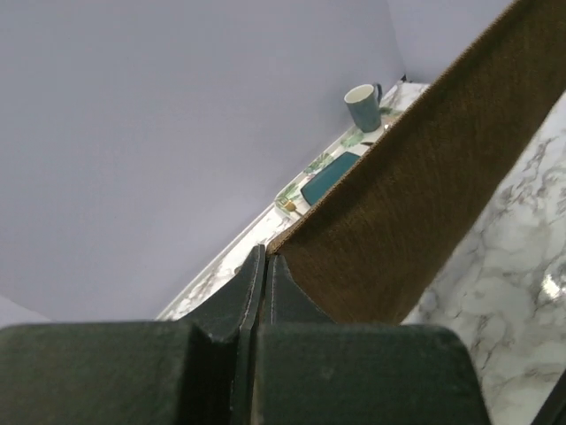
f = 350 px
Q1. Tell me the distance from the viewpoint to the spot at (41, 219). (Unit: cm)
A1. 68.1 centimeters

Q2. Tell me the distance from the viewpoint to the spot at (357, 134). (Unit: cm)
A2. 102.1 centimeters

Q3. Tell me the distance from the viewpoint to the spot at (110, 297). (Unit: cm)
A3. 82.6 centimeters

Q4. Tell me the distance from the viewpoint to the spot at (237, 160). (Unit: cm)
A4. 89.0 centimeters

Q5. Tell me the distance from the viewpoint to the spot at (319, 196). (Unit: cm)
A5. 87.4 centimeters

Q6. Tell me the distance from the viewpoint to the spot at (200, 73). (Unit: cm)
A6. 75.6 centimeters

